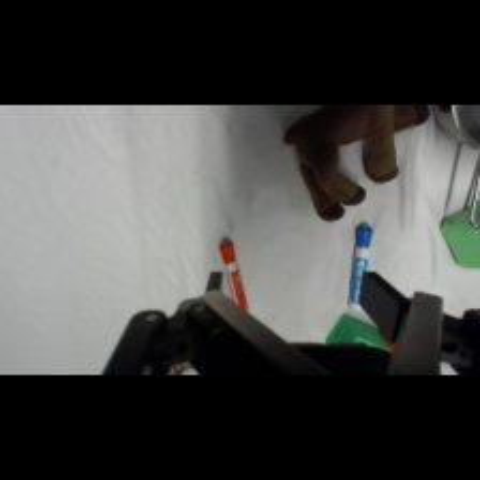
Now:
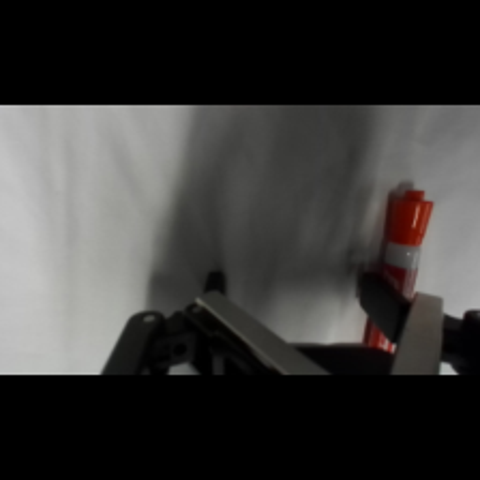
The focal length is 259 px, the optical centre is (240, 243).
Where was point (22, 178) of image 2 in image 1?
[114, 256]
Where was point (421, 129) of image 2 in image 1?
[253, 213]
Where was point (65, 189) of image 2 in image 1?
[128, 257]
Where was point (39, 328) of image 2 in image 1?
[128, 307]
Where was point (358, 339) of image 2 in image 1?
[254, 297]
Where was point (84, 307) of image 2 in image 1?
[142, 297]
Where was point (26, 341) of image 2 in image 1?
[124, 312]
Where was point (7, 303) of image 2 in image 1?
[115, 299]
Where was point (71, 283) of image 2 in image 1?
[136, 289]
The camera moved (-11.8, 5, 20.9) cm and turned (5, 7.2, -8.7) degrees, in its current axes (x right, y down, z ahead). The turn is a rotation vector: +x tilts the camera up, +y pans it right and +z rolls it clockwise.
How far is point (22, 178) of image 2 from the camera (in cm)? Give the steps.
Same point in image 1: (114, 256)
Lens distortion: small
With the camera's turn undone = (114, 256) rotated by (-5, -7.2, 8.7) degrees = (68, 257)
Parallax in y = 257 - 178 = 79 px
Pixels from centre = 257 - 243 = 14 px
Depth = (focal length · move down - pixels from centre · move ahead) / parallax = (259 · 5 - 14 · 20.9) / 79 = (1295 - 292.6) / 79 = 1002.4 / 79 = 12.7 cm
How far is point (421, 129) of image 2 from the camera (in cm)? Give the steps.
Same point in image 1: (253, 213)
Lens distortion: small
With the camera's turn undone = (253, 213) rotated by (-5, -7.2, 8.7) degrees = (223, 235)
Parallax in x = 223 - 421 = -198 px
Pixels from centre = 223 - 240 = -17 px
Depth = (focal length · move right - pixels from centre · move ahead) / parallax = (259 · (-11.8) - (-17) · 20.9) / (-198) = (-3056.2 - (-355.3)) / (-198) = -2700.9 / (-198) = 13.6 cm
